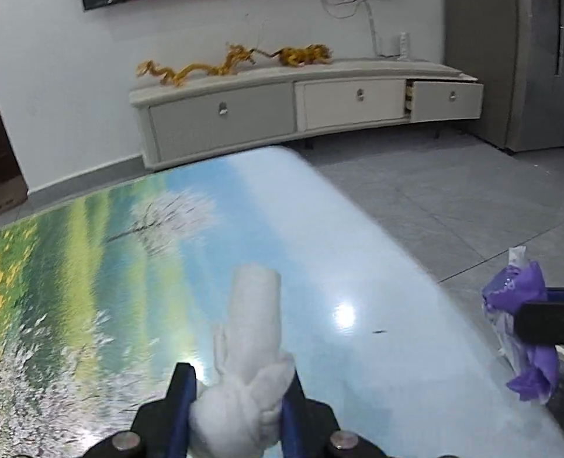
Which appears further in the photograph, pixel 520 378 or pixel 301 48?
pixel 301 48

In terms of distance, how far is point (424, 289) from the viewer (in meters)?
0.272

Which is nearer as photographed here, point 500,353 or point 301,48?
point 500,353

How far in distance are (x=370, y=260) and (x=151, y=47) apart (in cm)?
144.4

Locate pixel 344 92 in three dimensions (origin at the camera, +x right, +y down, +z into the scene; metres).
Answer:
(0.285, -0.608, 1.496)

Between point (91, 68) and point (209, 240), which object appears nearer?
point (209, 240)

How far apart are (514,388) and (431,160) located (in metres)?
1.653

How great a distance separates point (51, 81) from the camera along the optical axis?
1.209 metres

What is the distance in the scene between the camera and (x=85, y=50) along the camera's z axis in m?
1.209

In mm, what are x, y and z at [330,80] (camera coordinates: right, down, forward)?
(219, -638, 1440)

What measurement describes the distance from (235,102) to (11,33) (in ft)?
3.360

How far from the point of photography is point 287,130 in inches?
58.55

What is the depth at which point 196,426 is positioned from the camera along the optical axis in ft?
0.284

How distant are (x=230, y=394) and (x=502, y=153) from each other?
7.063ft

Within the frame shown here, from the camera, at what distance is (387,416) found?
0.609 feet

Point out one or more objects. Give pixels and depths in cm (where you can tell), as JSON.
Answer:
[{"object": "purple wrapper", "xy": [540, 370]}, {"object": "table", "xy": [18, 329], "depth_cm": 24.3}, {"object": "crumpled white tissue wad", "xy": [241, 388], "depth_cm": 9.5}, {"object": "TV cabinet", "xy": [299, 110], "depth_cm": 146.5}]

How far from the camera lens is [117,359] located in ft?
0.731

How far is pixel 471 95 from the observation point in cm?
170.2
